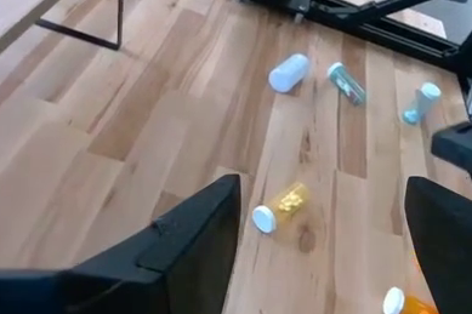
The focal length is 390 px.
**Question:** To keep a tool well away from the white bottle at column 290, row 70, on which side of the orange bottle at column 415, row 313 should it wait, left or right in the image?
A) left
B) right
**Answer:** B)

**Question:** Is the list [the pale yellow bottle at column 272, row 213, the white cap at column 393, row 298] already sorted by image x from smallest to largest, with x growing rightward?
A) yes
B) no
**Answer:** A)

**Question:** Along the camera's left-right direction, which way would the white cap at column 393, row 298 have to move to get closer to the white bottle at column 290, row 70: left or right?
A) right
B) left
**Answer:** B)

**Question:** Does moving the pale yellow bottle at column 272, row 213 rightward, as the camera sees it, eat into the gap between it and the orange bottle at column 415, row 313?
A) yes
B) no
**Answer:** A)

